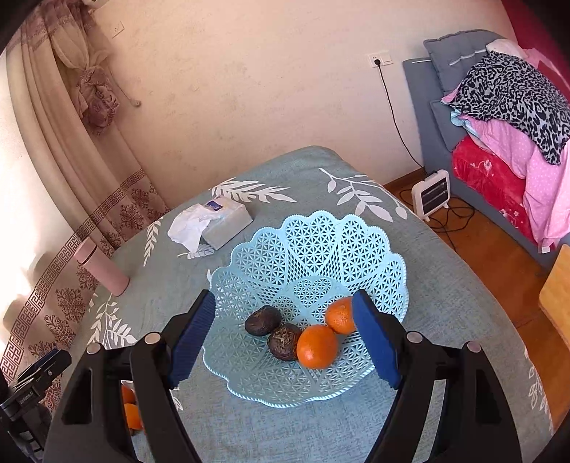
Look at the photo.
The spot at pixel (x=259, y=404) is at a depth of 17 cm.
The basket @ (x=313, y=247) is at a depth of 28 cm.
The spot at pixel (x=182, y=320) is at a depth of 8 cm.
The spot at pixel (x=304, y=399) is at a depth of 13 cm.
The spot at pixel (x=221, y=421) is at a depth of 16 cm.
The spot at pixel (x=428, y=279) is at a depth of 20 cm.
